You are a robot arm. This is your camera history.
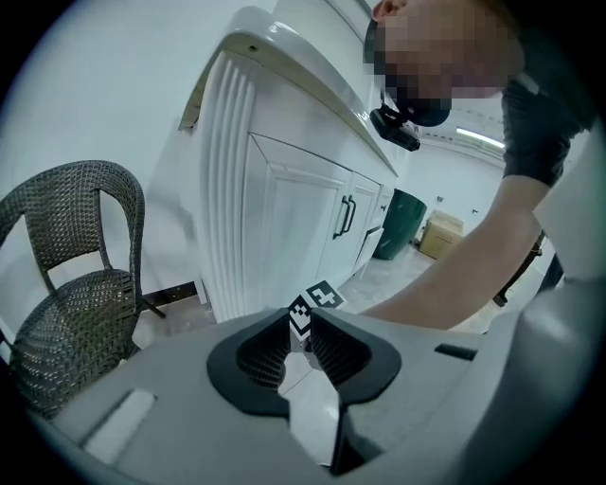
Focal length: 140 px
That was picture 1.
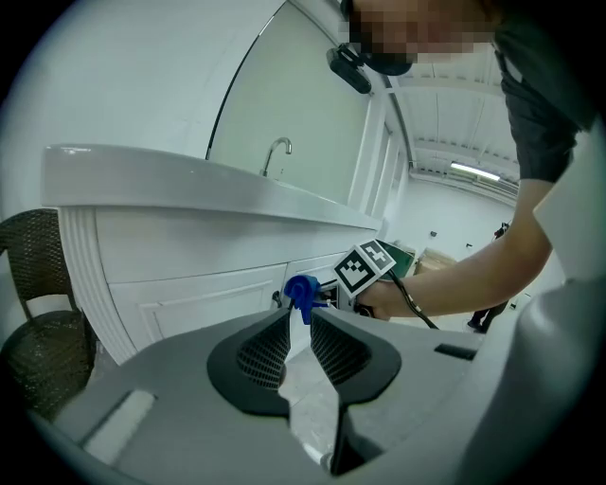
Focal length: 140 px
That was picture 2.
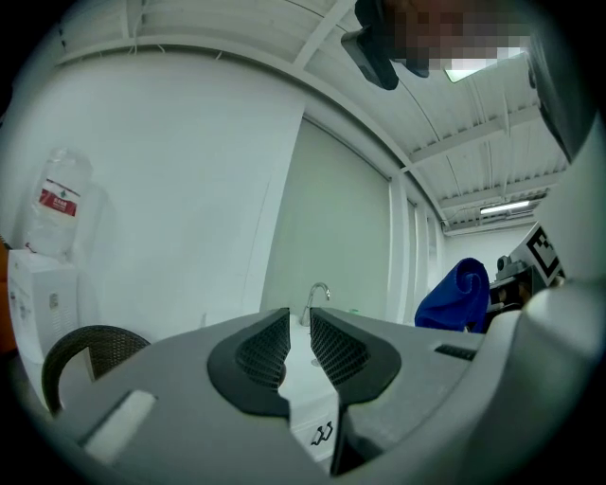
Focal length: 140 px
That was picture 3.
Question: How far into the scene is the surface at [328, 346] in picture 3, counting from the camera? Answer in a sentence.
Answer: Seen from the camera, the surface at [328, 346] in picture 3 lies at a depth of 8.5 cm.

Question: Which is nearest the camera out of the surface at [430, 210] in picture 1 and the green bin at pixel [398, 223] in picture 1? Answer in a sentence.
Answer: The nearer to the camera, of the surface at [430, 210] in picture 1 and the green bin at pixel [398, 223] in picture 1, is the green bin at pixel [398, 223] in picture 1.

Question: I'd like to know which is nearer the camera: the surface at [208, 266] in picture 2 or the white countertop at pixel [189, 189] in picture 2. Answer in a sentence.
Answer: For the surface at [208, 266] in picture 2 versus the white countertop at pixel [189, 189] in picture 2, closer to the camera is the white countertop at pixel [189, 189] in picture 2.

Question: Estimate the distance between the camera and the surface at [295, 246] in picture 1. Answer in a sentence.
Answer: Relative to the camera, the surface at [295, 246] in picture 1 sits at a depth of 30.4 cm.

